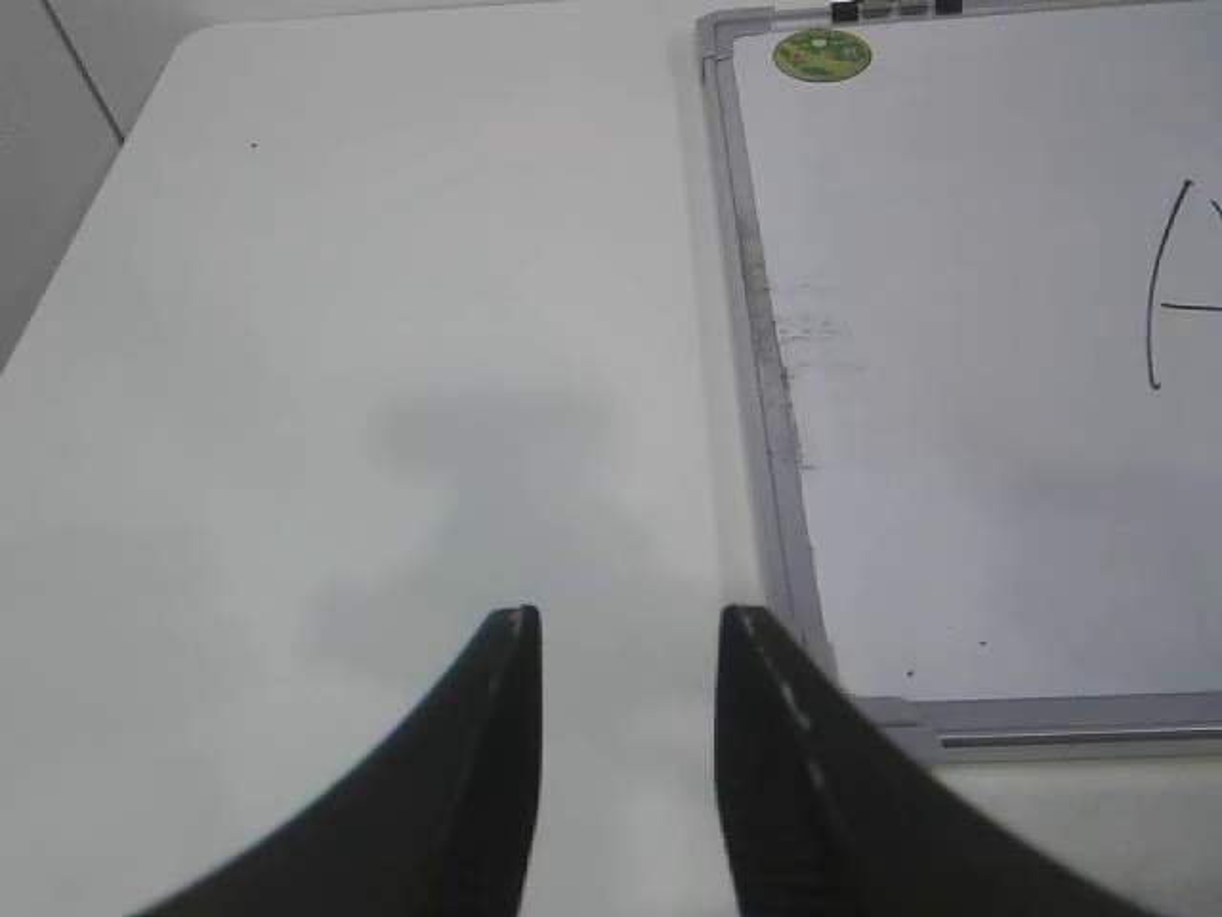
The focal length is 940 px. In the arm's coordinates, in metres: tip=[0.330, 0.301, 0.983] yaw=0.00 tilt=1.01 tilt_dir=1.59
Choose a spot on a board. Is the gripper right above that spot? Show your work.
Board: pixel (993, 476)
Going straight down, the gripper lands: below the image
Offset right in the image: about 0.135 m
Offset up in the image: about 0.152 m
Image right, in the arm's axes = (cos(yaw), sin(yaw)) = (cos(0.00), sin(0.00)) = (1.000, 0.000)
Image up, in the arm's axes = (-sin(yaw), cos(yaw)) = (0.000, 1.000)
Move = offset right * image right + offset up * image up = 0.135 * (1.000, 0.000) + 0.152 * (0.000, 1.000) = (0.135, 0.152) m
Goal = tip + move = (0.330, 0.301) + (0.135, 0.152) = (0.465, 0.453) m
Length of the move = sqrt(0.135^2 + 0.152^2) = 0.203 m
Lined up (within 0.02 m)? 0.203 >= 0.02, so no
